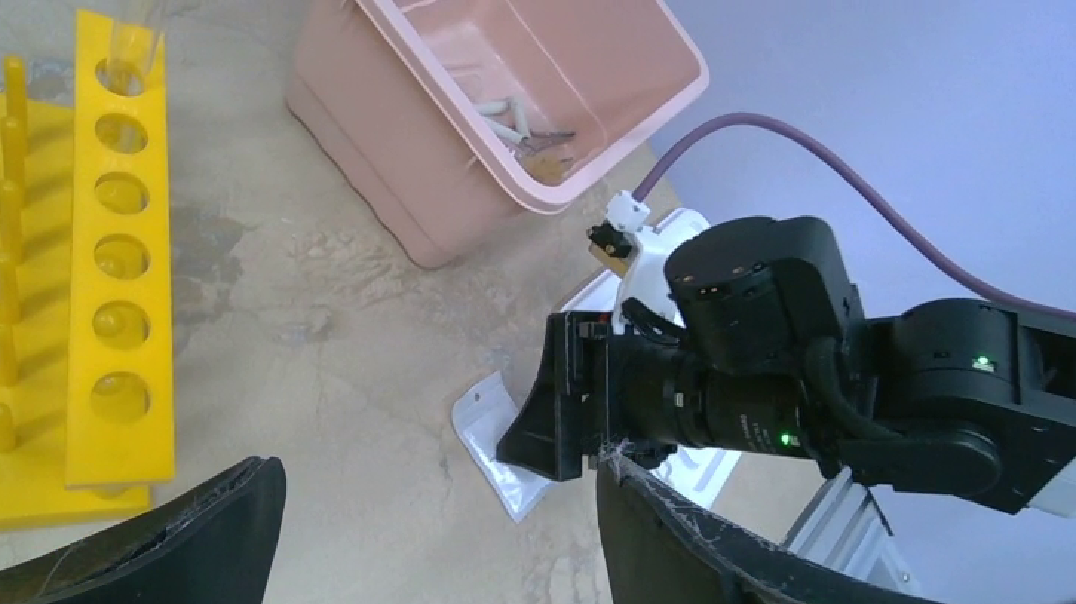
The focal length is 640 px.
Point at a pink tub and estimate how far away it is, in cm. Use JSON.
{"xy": [402, 60], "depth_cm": 34.3}
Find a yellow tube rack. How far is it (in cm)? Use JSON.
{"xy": [70, 419], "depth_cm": 24.3}
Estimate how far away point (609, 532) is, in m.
0.134
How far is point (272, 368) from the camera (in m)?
0.390
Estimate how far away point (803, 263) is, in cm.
25.2
